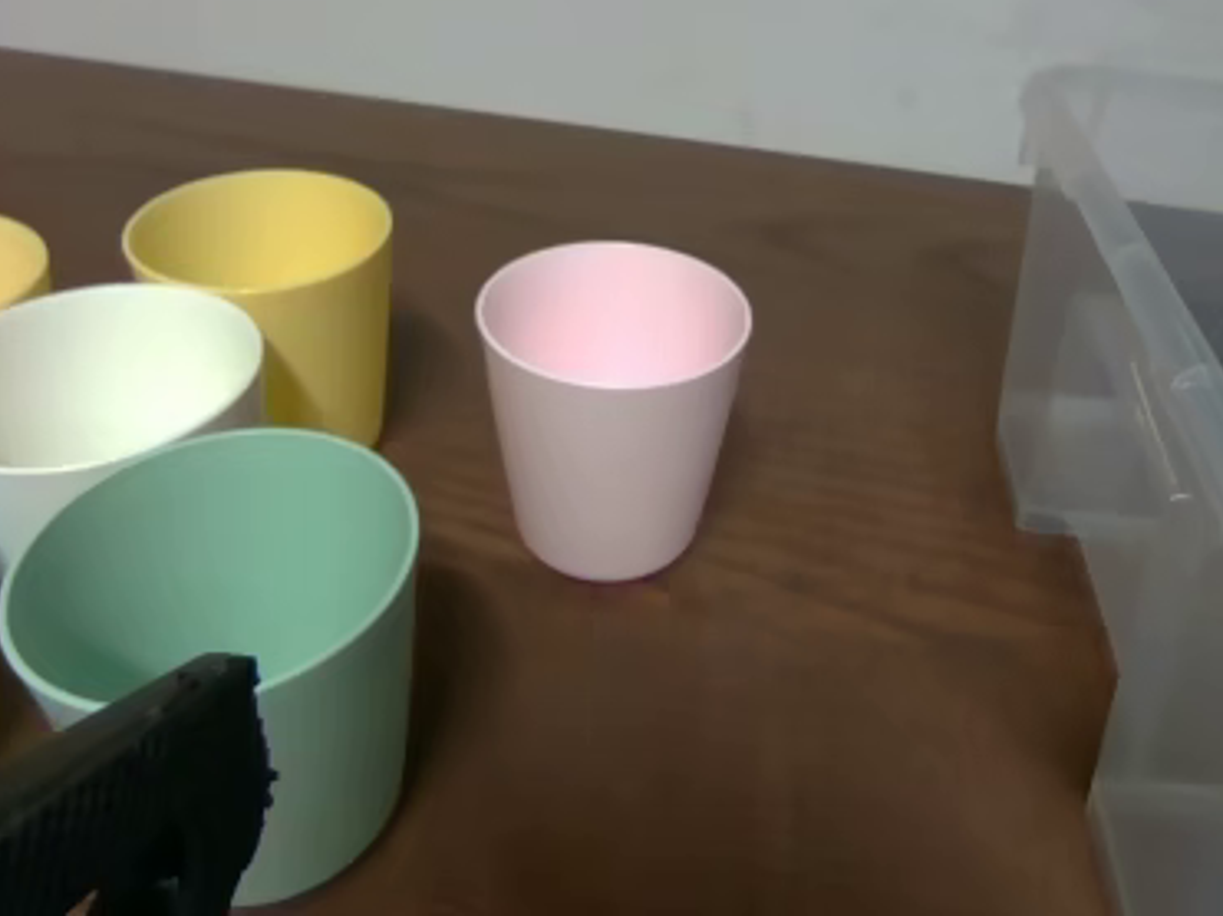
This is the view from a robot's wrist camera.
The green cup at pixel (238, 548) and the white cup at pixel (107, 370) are eight centimetres apart.
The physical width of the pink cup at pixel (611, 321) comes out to six centimetres.
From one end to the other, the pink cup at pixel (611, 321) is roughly ten centimetres.
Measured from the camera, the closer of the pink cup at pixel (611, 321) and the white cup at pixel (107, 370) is the white cup.
